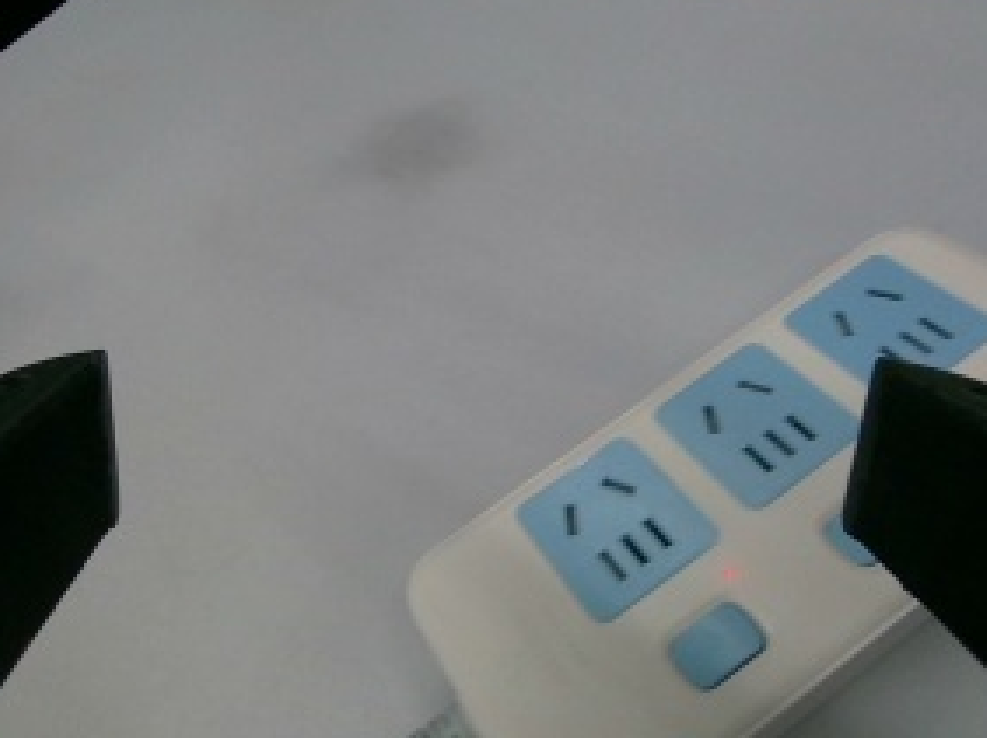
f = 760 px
From where the picture was taken, the power strip is about 0.16 m away.
The scene depth at the small rounded blue switch at (726, 641) is 0.15 m.
